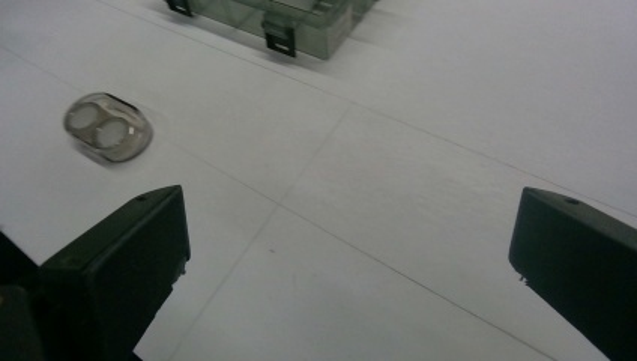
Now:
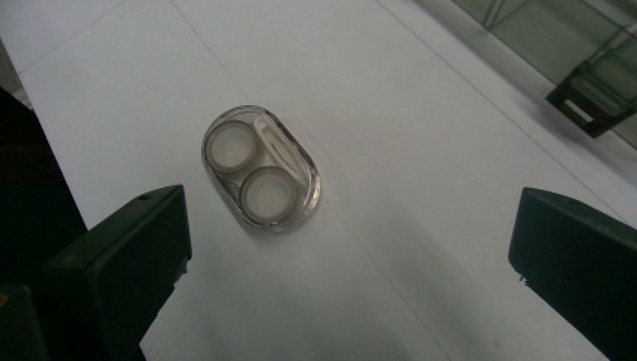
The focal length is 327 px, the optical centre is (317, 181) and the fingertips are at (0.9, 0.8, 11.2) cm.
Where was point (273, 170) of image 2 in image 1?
[114, 119]
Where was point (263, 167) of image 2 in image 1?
[106, 120]
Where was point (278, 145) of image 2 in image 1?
[115, 108]
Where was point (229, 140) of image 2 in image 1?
[81, 114]
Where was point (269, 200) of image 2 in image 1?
[111, 136]
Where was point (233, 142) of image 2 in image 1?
[84, 114]
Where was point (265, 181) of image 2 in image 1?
[109, 126]
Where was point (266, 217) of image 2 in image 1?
[110, 145]
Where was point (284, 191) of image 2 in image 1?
[120, 129]
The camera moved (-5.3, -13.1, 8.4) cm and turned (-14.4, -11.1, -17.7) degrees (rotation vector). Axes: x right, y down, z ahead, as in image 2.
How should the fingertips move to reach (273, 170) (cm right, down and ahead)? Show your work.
Same point in image 1: (114, 119)
Lens distortion: small
Without the rotation = (114, 119) rotated by (14.4, 11.1, 17.7) degrees = (217, -13)
Shift in y = -13 - 170 = -183 px
Pixels from centre = -13 - 181 = -194 px
Depth = (focal length * move down - pixels from centre * move ahead) / shift = (327 * (-13.1) - (-194) * 8.4) / (-183) = (-4283.7 - (-1629.6)) / (-183) = -2654.1 / (-183) = 14.5 cm
Right of the camera = (x - centre x) * depth / focal length = (273 - 317) * 14.5 / 327 = -2.0 cm
Down from the camera = (y - centre y) * depth / focal length = (170 - 181) * 14.5 / 327 = -0.5 cm
From the fingertips = (right, down, depth) - fingertips = (-2.0, -0.5, 14.5) - (0.9, 0.8, 11.2) = (-2.9, -1.3, 3.3) cm
Between the fingers? no
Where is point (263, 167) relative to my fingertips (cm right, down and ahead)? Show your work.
Same point in image 1: (106, 120)
Lens distortion: small
Without the rotation = (106, 120) rotated by (14.4, 11.1, 17.7) degrees = (210, -14)
Shift in y = -14 - 167 = -181 px
Pixels from centre = -14 - 181 = -195 px
Depth = (focal length * move down - pixels from centre * move ahead) / shift = (327 * (-13.1) - (-195) * 8.4) / (-181) = (-4283.7 - (-1638)) / (-181) = -2645.7 / (-181) = 14.6 cm
Right of the camera = (x - centre x) * depth / focal length = (263 - 317) * 14.6 / 327 = -2.4 cm
Down from the camera = (y - centre y) * depth / focal length = (167 - 181) * 14.6 / 327 = -0.6 cm
From the fingertips = (right, down, depth) - fingertips = (-2.4, -0.6, 14.6) - (0.9, 0.8, 11.2) = (-3.3, -1.4, 3.4) cm
Between the fingers? no
